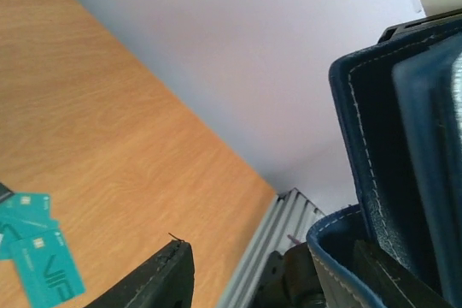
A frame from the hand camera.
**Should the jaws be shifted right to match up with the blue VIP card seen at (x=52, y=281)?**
no

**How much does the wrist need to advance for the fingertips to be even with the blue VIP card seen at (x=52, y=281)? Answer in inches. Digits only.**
7.5

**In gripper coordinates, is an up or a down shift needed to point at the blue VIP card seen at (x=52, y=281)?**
down

